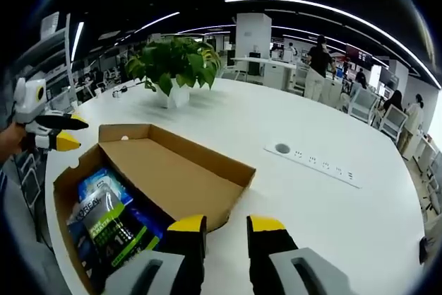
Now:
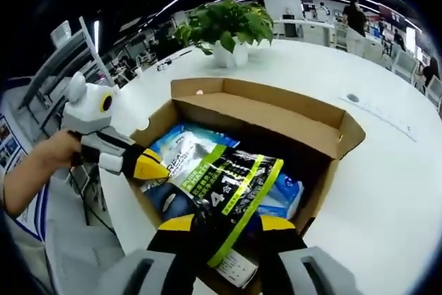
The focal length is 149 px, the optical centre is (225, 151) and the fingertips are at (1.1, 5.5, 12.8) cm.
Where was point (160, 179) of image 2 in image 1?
[78, 216]
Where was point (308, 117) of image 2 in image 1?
[218, 175]
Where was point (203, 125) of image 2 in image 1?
[117, 175]
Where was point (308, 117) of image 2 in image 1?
[218, 174]
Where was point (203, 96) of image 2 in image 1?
[126, 143]
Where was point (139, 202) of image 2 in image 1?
[62, 235]
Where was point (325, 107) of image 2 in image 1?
[235, 166]
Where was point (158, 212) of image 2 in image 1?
[75, 247]
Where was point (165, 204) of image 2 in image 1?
[79, 241]
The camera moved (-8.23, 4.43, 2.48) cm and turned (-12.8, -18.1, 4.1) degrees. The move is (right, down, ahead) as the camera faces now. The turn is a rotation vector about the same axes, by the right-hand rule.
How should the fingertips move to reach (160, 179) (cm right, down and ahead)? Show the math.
In image 1: (78, 216)
Lens distortion: too large to triangulate
Estimated depth ≈ 18.3 cm
Right of the camera ≈ -8.7 cm
Down from the camera ≈ 3.8 cm
From the fingertips = (right, down, depth) − fingertips = (-8.7, 3.8, 18.3) − (1.1, 5.5, 12.8) = (-9.8, -1.7, 5.5) cm
Is that point where the fingertips would close? no
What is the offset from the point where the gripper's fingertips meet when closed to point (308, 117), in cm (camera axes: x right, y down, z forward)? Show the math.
In image 1: (218, 175)
Lens distortion: too large to triangulate
Estimated depth ≈ 24.8 cm
Right of the camera ≈ 15.8 cm
Down from the camera ≈ -6.3 cm
From the fingertips = (right, down, depth) − fingertips = (15.8, -6.3, 24.8) − (1.1, 5.5, 12.8) = (14.7, -11.8, 12.0) cm
Is that point where the fingertips would close? no
